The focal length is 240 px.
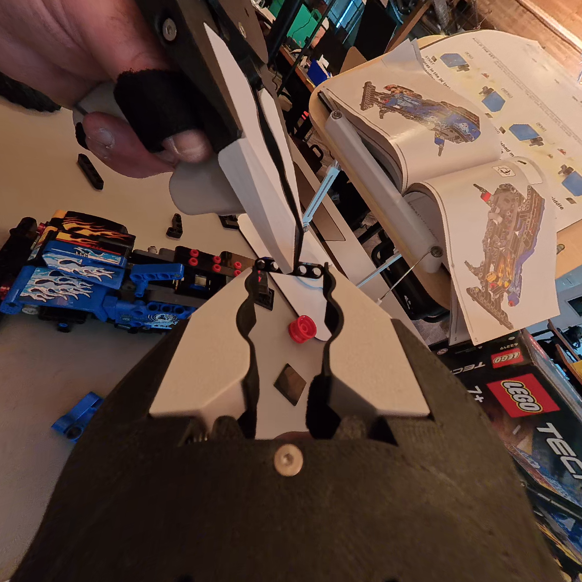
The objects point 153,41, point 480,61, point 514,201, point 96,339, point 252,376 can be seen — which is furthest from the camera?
point 480,61

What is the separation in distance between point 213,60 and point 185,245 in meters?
0.21

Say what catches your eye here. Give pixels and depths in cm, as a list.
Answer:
- beam (307, 270): 13.6 cm
- instruction booklet (441, 157): 24.2 cm

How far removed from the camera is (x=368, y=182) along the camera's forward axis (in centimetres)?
26.7

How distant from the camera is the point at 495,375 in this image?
18.7 cm

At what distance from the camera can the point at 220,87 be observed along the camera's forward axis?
90 millimetres

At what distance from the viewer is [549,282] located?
0.23m

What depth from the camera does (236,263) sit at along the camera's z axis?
0.19 metres

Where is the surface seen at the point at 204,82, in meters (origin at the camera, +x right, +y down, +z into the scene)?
(-0.031, -0.076, 0.089)

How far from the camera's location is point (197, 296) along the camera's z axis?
185 millimetres

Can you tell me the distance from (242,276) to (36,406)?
0.15 m

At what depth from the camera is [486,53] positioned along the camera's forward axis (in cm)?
31.9

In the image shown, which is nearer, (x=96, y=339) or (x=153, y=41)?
(x=153, y=41)

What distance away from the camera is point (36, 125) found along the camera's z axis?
0.789 feet

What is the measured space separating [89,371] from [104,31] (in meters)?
0.19

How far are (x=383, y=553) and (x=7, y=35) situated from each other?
216mm

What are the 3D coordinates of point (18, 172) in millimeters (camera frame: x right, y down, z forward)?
(-232, -101, 208)

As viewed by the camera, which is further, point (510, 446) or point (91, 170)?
point (91, 170)
